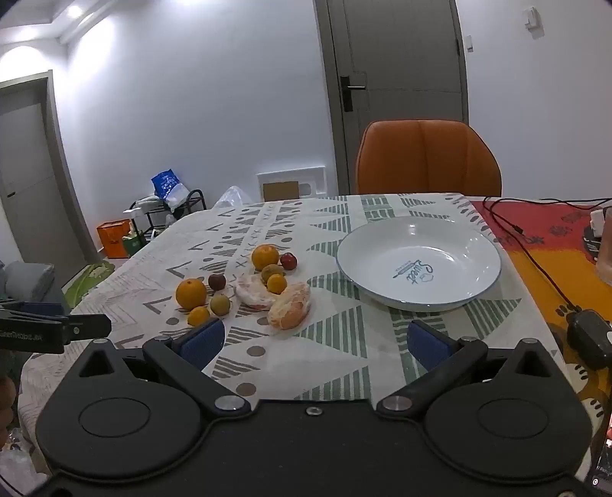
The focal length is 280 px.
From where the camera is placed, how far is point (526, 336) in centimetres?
22.4

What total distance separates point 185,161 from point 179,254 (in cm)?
172.3

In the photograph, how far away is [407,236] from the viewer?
0.413 meters

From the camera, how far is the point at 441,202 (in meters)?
0.566

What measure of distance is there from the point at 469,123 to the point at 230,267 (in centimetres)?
179.9

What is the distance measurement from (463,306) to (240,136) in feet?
6.097

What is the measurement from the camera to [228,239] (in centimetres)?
52.4

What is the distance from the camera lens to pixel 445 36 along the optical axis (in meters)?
1.272

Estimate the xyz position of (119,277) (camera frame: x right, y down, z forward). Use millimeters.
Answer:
(-369, 47, 449)

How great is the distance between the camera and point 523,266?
339 millimetres

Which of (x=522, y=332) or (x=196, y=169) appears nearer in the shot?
(x=522, y=332)

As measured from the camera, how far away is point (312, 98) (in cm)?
162.2

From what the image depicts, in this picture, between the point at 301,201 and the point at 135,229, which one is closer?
the point at 301,201

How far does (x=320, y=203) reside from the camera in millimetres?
632

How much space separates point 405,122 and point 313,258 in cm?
67.3

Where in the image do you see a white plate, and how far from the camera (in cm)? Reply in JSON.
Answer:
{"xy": [383, 245], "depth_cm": 40.9}

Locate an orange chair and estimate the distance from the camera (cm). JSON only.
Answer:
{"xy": [428, 157], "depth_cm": 83.7}

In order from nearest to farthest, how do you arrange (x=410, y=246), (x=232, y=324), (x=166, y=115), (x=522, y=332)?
(x=522, y=332), (x=232, y=324), (x=410, y=246), (x=166, y=115)

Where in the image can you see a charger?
(589, 337)

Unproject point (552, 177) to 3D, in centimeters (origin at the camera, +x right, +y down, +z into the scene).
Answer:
(91.1, -28.7, 78.0)
